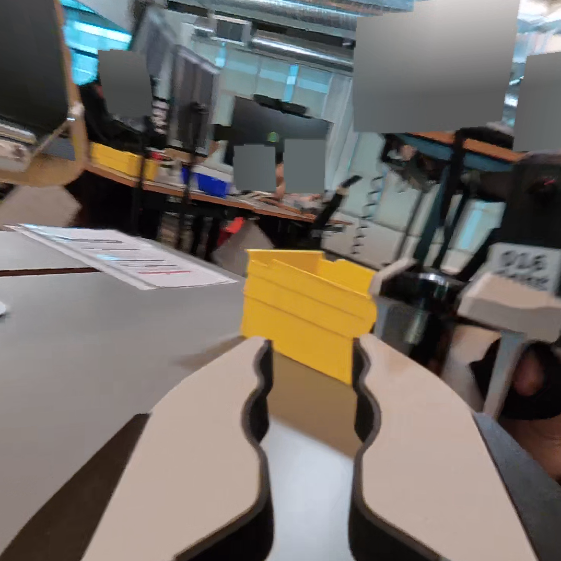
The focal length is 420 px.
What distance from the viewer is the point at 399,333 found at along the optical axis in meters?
0.176

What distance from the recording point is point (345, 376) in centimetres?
45.0

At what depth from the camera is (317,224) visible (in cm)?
403.5

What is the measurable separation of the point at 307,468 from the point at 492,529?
0.247 metres

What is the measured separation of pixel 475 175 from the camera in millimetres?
2091

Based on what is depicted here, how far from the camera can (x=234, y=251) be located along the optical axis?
3.585 metres

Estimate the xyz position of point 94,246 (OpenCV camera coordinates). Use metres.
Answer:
(-0.295, -0.043, 0.736)

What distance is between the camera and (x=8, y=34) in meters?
0.373

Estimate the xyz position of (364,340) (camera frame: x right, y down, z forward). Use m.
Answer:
(0.024, 0.018, 0.117)

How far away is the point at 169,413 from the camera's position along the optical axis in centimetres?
9.1

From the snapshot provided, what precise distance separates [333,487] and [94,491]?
0.236 m

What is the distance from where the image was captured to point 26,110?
0.376m

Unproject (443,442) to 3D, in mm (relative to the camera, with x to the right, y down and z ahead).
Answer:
(33, 33, 77)

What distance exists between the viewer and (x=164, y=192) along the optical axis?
246.9 cm
